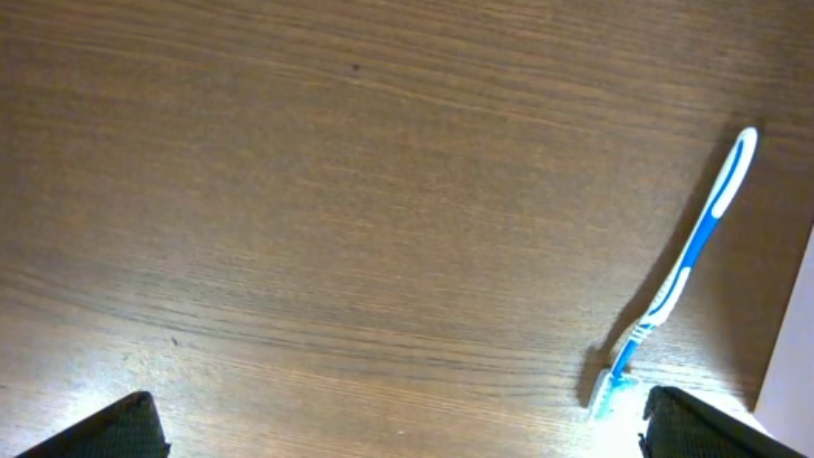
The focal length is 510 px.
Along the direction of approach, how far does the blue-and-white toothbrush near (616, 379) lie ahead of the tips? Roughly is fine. 0.16 m
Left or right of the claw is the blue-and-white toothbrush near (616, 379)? Right
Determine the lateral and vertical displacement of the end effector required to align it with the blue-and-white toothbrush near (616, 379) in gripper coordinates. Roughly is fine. 0.12 m to the right, 0.14 m down
